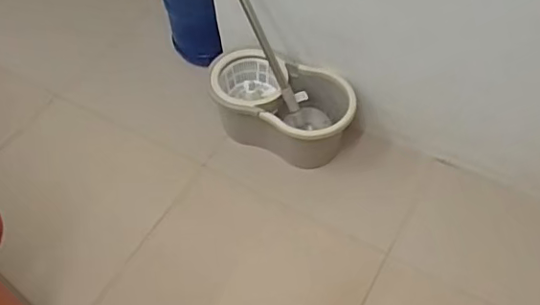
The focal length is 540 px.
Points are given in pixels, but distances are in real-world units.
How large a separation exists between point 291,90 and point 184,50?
474mm

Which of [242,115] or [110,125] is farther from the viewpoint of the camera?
[110,125]

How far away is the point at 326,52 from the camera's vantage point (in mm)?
1712

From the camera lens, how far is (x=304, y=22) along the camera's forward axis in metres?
1.667

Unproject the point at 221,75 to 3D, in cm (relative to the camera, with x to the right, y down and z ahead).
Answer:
(-14.9, -23.8, 167.4)

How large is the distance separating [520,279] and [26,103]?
1.656 m

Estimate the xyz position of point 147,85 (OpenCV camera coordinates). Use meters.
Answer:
(-0.419, -0.228, 1.861)

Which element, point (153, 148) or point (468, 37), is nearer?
point (468, 37)

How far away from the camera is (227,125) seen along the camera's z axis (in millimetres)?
1647

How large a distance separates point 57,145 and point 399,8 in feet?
3.929

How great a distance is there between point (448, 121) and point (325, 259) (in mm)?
573

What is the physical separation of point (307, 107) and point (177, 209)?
0.509 meters

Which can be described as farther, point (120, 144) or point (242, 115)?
point (120, 144)

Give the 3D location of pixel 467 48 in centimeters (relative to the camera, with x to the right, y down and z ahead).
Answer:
(56.2, -29.5, 154.1)

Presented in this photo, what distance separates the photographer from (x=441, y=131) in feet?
5.512

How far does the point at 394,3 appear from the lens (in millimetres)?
1480

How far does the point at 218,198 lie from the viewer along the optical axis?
164.1cm

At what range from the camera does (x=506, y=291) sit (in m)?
1.439

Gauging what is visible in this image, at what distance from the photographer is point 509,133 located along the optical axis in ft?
5.245

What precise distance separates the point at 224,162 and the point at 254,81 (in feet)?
0.880

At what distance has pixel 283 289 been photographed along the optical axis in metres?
1.522
